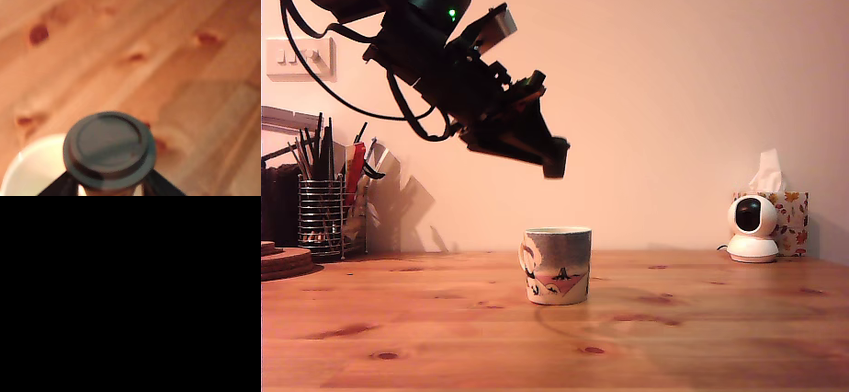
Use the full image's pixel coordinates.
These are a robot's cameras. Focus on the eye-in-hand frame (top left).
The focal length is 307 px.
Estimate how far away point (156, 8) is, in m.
0.474
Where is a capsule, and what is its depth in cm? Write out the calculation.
Pixel: (110, 154)
Opposite edges: (81, 184), (142, 123)
Size in the image = √((142 - 81)² + (184 - 123)²) = 86 px
Actual size ≈ 3.3 cm
Distance = focal length · actual size / size in the image = 307 · 3.3 / 86 = 11.8 cm
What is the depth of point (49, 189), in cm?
10.5
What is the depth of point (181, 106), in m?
0.360
